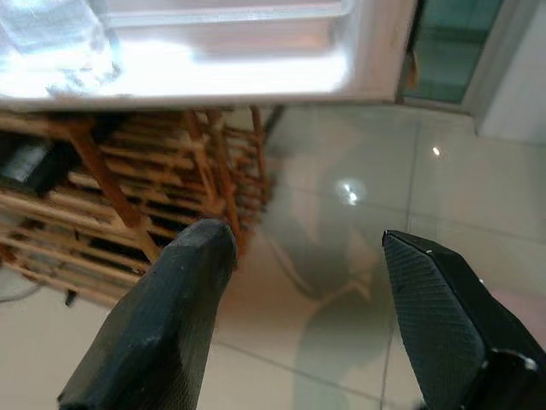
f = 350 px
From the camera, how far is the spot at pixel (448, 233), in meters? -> From where the picture was taken, the spot at pixel (448, 233) is about 0.90 meters away.
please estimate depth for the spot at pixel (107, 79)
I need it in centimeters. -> The distance from the camera to the spot at pixel (107, 79) is 29 centimeters.
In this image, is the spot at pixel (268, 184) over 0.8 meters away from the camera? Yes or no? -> Yes.
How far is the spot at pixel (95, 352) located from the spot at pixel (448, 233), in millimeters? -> The spot at pixel (448, 233) lies at a distance from the spot at pixel (95, 352) of about 976 millimeters.
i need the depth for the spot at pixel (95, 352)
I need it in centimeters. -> The estimated depth of the spot at pixel (95, 352) from the camera is 6 centimeters.
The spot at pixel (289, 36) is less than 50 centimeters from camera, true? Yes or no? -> Yes.
